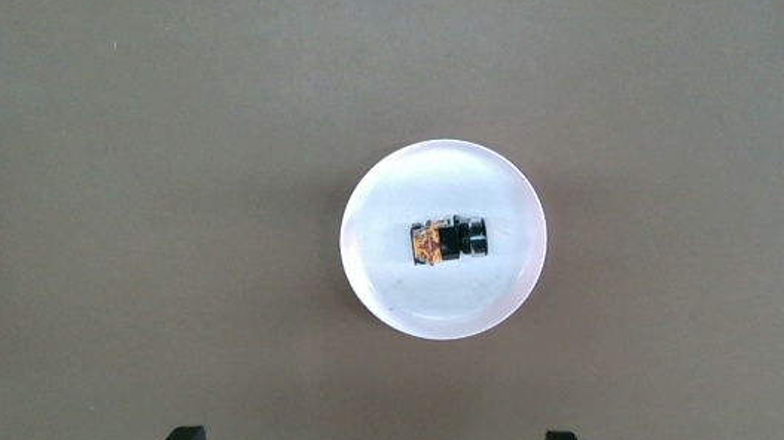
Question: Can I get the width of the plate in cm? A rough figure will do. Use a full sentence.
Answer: The real width of the plate is roughly 18 cm.

